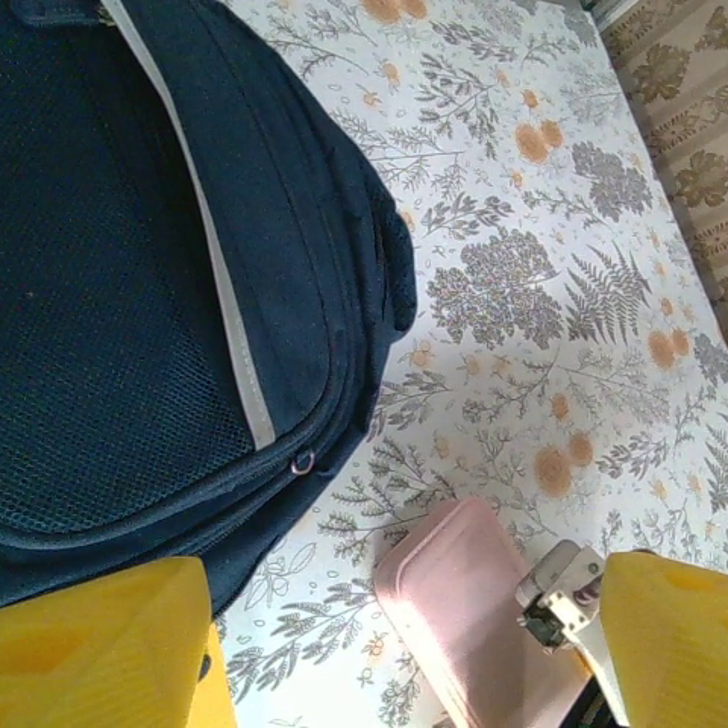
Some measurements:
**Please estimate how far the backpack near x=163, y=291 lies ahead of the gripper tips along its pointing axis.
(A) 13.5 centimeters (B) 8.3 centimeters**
A

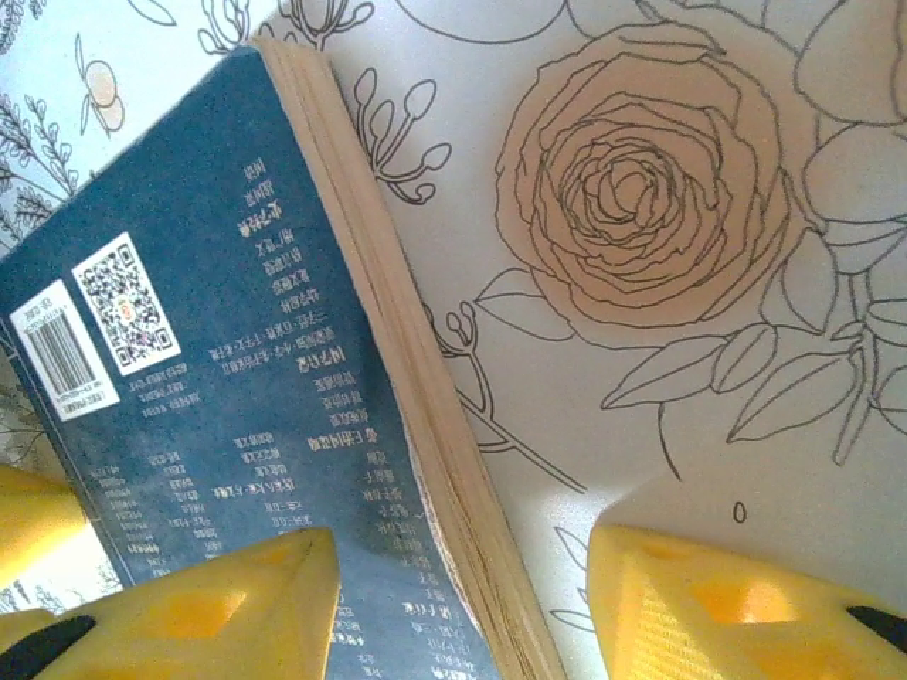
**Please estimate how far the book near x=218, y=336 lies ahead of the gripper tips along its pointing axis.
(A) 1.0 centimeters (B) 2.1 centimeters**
B

